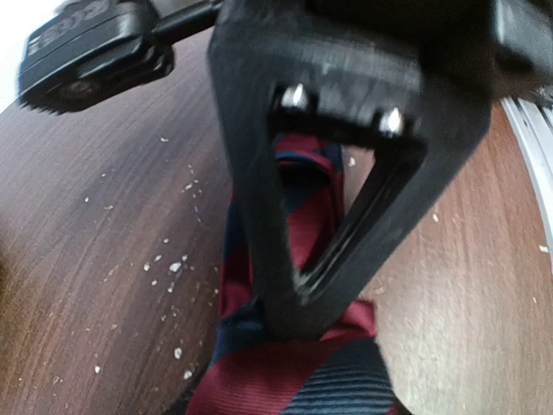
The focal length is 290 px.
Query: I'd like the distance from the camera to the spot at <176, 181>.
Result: The spot at <176, 181> sits about 6.3 inches away.
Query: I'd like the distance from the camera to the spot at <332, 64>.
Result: The spot at <332, 64> sits about 2.0 inches away.
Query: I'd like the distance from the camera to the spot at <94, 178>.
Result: The spot at <94, 178> sits about 6.7 inches away.
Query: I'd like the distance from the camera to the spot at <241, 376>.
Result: The spot at <241, 376> sits about 2.6 inches away.
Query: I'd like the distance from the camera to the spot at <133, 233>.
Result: The spot at <133, 233> sits about 5.5 inches away.
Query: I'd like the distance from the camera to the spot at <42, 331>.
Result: The spot at <42, 331> sits about 4.2 inches away.
